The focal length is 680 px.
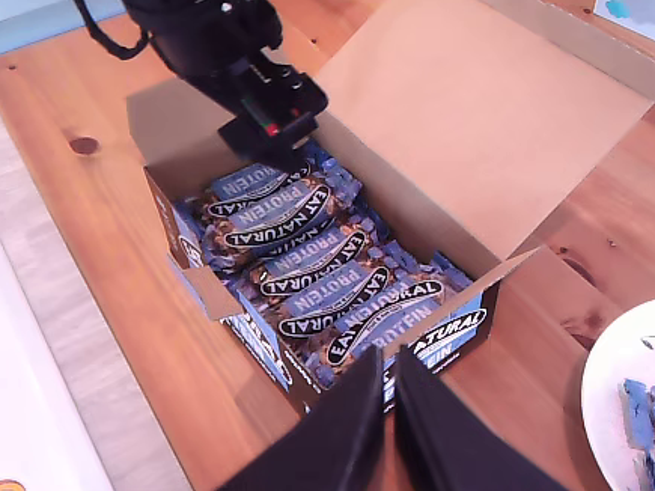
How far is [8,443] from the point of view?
46.2cm

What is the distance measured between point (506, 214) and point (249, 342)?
0.194m

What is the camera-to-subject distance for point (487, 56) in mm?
475

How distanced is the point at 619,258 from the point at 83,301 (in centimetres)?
42.1

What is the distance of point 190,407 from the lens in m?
0.475

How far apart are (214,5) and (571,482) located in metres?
0.345

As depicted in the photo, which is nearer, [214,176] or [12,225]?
[214,176]

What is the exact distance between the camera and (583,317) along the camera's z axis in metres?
0.496

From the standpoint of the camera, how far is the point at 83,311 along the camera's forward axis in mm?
537

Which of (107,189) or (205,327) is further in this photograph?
(107,189)

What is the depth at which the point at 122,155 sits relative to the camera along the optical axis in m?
0.655

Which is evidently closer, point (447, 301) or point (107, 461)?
point (447, 301)

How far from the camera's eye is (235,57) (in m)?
0.354

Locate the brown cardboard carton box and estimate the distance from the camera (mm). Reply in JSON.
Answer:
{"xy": [488, 101], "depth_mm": 463}

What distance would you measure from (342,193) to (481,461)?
1.501 ft

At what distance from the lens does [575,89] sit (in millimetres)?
437

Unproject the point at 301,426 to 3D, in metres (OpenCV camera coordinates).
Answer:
(-0.004, 0.026, 0.098)

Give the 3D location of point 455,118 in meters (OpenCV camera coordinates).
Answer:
(0.090, -0.089, 0.471)
